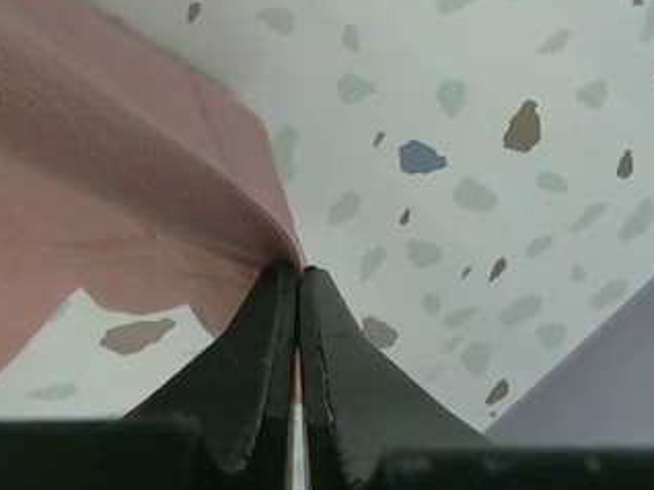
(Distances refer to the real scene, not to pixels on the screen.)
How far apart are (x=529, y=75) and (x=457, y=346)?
0.378ft

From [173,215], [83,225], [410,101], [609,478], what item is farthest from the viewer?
[410,101]

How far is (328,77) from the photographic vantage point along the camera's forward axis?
8.78 inches

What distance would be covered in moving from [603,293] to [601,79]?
10.7cm

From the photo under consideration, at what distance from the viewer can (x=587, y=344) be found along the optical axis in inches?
15.63

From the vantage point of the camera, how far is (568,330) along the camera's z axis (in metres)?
0.346

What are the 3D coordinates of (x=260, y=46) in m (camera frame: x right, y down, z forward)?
(-0.018, -0.052, 0.209)

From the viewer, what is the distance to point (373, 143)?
0.244m

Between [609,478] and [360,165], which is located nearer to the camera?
[609,478]

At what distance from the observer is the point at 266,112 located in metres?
0.221

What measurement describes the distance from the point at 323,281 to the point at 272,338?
0.104 feet

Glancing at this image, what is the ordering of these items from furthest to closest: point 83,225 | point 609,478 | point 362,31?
point 362,31 > point 83,225 > point 609,478

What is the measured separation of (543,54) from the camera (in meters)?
0.251

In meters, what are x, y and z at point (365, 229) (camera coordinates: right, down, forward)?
(0.012, -0.005, 0.263)

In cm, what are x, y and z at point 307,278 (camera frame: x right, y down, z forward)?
(-0.3, 0.5, 13.6)

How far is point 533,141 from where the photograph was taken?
272 millimetres

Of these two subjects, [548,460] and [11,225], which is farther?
[11,225]

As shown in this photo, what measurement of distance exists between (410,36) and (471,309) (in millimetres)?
122

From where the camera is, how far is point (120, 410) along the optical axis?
265mm

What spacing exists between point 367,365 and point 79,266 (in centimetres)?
14.1

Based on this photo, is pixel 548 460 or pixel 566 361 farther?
pixel 566 361

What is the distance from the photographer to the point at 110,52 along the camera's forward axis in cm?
18.2

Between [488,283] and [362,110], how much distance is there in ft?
0.332
